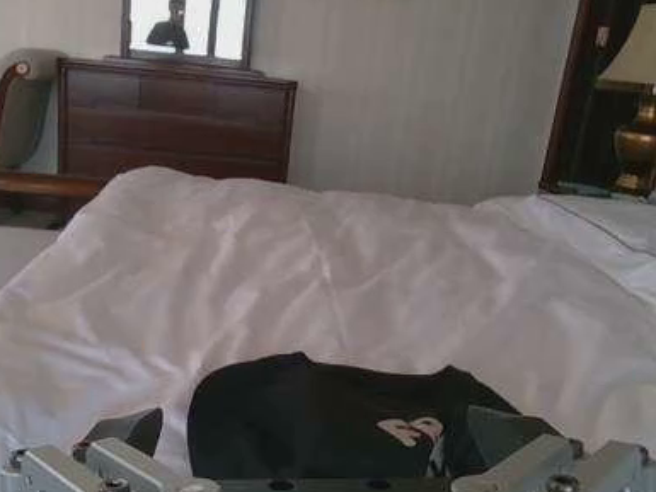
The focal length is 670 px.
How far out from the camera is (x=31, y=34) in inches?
138.54

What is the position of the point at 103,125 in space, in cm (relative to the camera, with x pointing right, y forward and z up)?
(-110.2, 323.6, 59.1)

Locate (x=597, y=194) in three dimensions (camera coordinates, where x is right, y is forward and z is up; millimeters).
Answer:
(1031, 2665, 194)

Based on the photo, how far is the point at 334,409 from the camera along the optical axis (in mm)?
615

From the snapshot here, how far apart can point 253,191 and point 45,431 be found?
1159 millimetres

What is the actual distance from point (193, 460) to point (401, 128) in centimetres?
352.3

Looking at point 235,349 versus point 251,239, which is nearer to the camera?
point 235,349

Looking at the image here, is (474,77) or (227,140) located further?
(474,77)

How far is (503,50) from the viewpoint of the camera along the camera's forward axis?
387.8 centimetres

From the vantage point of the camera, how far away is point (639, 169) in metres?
2.752

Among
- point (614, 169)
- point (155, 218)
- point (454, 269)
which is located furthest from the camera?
point (614, 169)

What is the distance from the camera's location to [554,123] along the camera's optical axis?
3.926 metres

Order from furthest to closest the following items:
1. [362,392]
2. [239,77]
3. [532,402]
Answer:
[239,77] → [532,402] → [362,392]

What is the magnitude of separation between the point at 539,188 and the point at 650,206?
2106 millimetres

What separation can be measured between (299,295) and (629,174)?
2202mm

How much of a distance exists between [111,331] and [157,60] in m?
2.997

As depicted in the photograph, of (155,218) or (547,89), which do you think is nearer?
(155,218)

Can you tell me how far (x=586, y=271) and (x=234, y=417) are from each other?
0.920 meters

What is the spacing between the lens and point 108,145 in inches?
128.53

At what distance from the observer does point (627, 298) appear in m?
1.216

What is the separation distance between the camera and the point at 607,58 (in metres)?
3.727

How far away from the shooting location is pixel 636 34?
8.725 ft

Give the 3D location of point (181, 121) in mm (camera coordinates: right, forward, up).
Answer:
(-722, 3279, 609)
